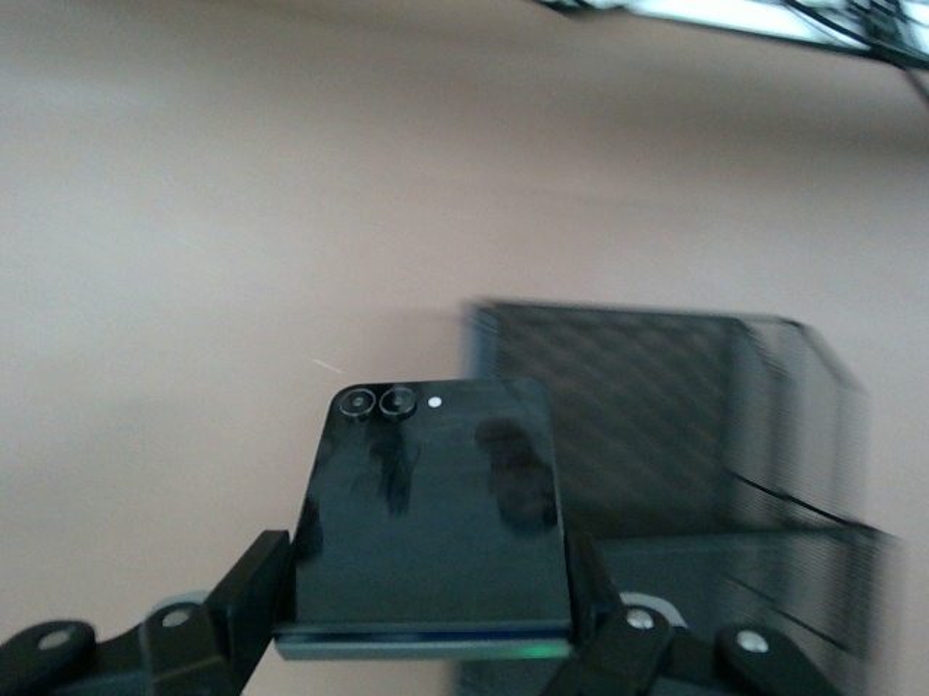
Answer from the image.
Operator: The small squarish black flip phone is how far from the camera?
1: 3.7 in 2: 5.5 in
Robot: 2
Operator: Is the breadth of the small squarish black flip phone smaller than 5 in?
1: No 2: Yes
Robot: 2
